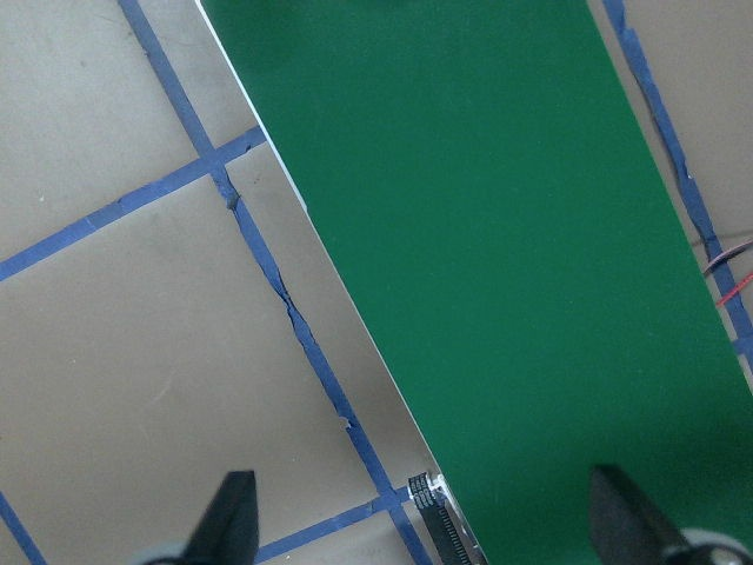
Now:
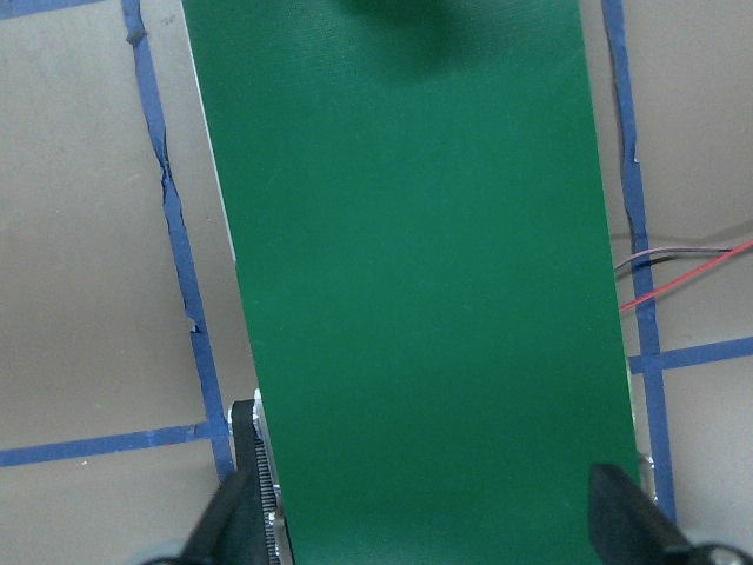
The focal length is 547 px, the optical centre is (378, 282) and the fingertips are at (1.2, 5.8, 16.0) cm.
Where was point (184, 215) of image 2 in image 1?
[313, 334]
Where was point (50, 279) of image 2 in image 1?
[217, 417]
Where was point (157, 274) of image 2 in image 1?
[304, 388]
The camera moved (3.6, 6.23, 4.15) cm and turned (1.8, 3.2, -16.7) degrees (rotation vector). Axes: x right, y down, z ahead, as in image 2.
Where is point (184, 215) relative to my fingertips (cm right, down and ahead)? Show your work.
Same point in image 1: (313, 334)
Lens distortion: small
Without the rotation = (313, 334) rotated by (-1.8, -3.2, 16.7) degrees = (267, 326)
Disparity in y = 326 − 215 = 111 px
Pixels from centre = 326 − 282 = 44 px
Depth = (focal length × move down − pixels from centre × move ahead) / disparity = (547 × 6.23 − 44 × 4.15) / 111 = (3407.81 − 182.6) / 111 = 3225.21 / 111 = 29.1 cm
Right of the camera = (x − centre x) × depth / focal length = (184 − 378) × 29.1 / 547 = -10.3 cm
Down from the camera = (y − centre y) × depth / focal length = (215 − 282) × 29.1 / 547 = -3.6 cm
From the fingertips = (right, down, depth) − fingertips = (-10.3, -3.6, 29.1) − (1.2, 5.8, 16.0) = (-11.5, -9.4, 13.1) cm
Between the fingers? no
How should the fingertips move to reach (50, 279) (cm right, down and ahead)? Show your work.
Same point in image 1: (217, 417)
Lens distortion: small
Without the rotation = (217, 417) rotated by (-1.8, -3.2, 16.7) degrees = (147, 380)
Disparity in y = 380 − 279 = 101 px
Pixels from centre = 380 − 282 = 98 px
Depth = (focal length × move down − pixels from centre × move ahead) / disparity = (547 × 6.23 − 98 × 4.15) / 101 = (3407.81 − 406.7) / 101 = 3001.11 / 101 = 29.7 cm
Right of the camera = (x − centre x) × depth / focal length = (50 − 378) × 29.7 / 547 = -17.8 cm
Down from the camera = (y − centre y) × depth / focal length = (279 − 282) × 29.7 / 547 = -0.2 cm
From the fingertips = (right, down, depth) − fingertips = (-17.8, -0.2, 29.7) − (1.2, 5.8, 16.0) = (-19.0, -6.0, 13.7) cm
Between the fingers? no
